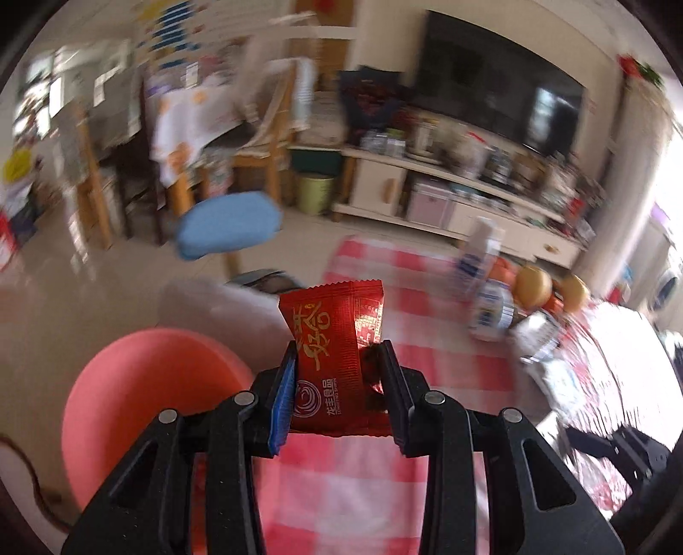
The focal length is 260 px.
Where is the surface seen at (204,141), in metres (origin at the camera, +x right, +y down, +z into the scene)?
(-0.622, -0.628, 0.934)

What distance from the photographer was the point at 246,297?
310 millimetres

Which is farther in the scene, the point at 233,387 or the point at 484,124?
the point at 484,124

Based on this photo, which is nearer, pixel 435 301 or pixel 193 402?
pixel 193 402

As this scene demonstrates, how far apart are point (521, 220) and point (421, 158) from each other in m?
0.729

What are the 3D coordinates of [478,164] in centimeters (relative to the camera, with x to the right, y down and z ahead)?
(72.1, -62.9, 117.0)

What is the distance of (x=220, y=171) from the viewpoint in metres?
1.130

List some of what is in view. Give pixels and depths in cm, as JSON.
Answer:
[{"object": "pink bowl", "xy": [141, 401], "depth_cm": 19.9}, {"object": "red-and-white checked tablecloth", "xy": [342, 483], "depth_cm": 17.6}, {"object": "TV cabinet", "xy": [448, 187], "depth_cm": 130.9}, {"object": "red snack wrapper", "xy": [331, 342], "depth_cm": 10.9}]

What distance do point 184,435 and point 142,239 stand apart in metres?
1.553

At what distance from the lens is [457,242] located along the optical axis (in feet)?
4.864

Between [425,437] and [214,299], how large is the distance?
12.07 inches

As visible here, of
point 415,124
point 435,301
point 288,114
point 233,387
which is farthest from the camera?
point 415,124

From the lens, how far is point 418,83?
1.140m

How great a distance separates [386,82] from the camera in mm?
1145

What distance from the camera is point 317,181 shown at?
1.399 metres

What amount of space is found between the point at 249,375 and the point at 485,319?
304 mm

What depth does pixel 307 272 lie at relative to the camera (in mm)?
1128

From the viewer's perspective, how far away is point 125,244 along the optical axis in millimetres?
1090
